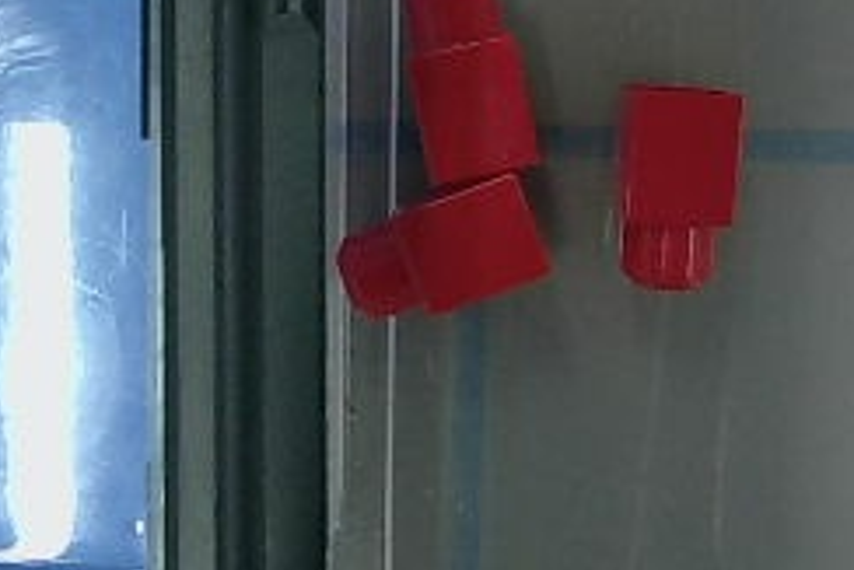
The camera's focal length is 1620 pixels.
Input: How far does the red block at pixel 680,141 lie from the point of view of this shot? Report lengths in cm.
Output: 45.1cm
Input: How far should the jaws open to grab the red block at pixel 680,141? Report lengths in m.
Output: 0.031m
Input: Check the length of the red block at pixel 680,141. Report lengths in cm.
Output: 5.6cm
